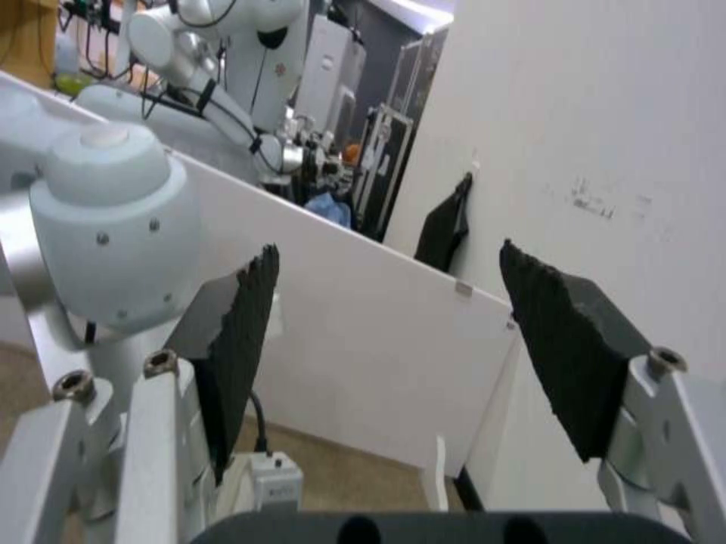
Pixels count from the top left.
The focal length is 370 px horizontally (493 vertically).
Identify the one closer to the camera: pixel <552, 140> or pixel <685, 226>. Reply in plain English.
Looks like pixel <685, 226>.
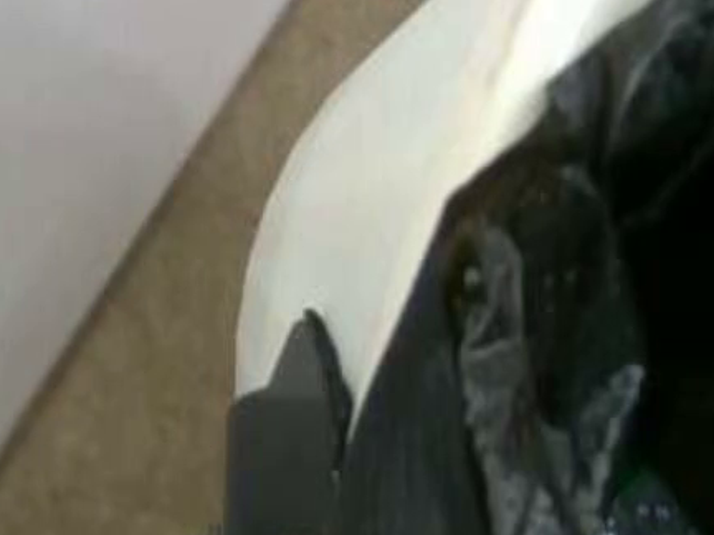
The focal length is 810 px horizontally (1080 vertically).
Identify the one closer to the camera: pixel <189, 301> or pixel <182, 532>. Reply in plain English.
Looks like pixel <182, 532>.
